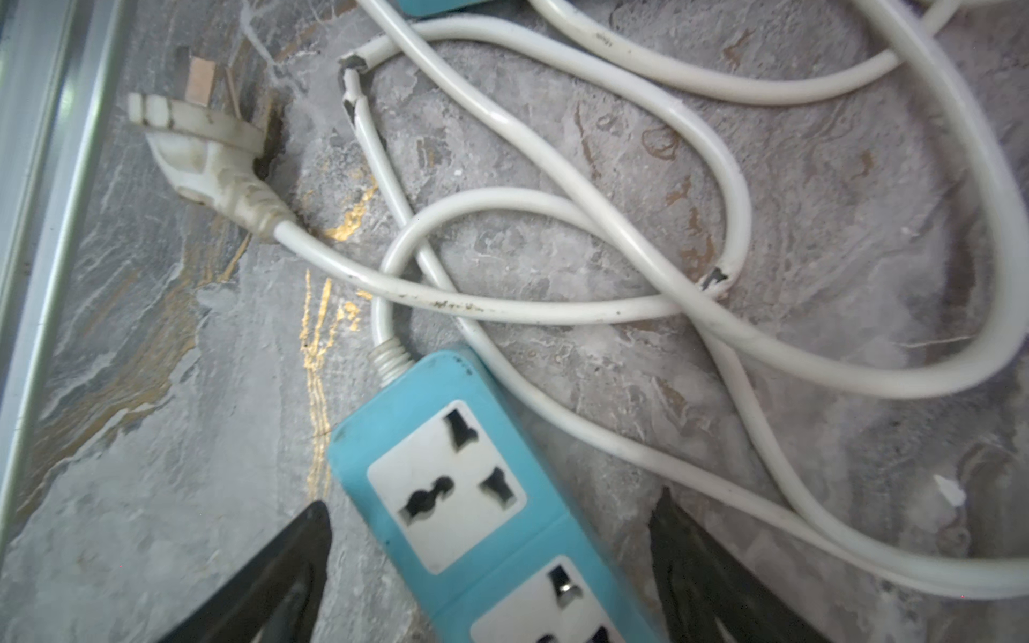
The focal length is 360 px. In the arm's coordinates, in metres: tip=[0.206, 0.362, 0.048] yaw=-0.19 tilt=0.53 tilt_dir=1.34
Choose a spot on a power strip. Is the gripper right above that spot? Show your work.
Power strip: pixel (487, 541)
Spot straight below the gripper: (495, 512)
Error right in the picture ≈ -0.003 m
Error up in the picture ≈ -0.008 m
Picture right, in the arm's axes = (cos(yaw), sin(yaw)) = (cos(-0.19), sin(-0.19)) = (0.982, -0.189)
Picture up, in the arm's axes = (-sin(yaw), cos(yaw)) = (0.189, 0.982)
Move = error right × picture right + error up × picture up = -0.003 × (0.982, -0.189) + (-0.008) × (0.189, 0.982) = (-0.004, -0.007) m
New position = tip + move = (0.206, 0.362) + (-0.004, -0.007) = (0.202, 0.355) m
Distance to move = √((-0.004)² + (-0.007)²) = 0.008 m
Lined up (within 0.02 m)? 0.008 < 0.02, so yes
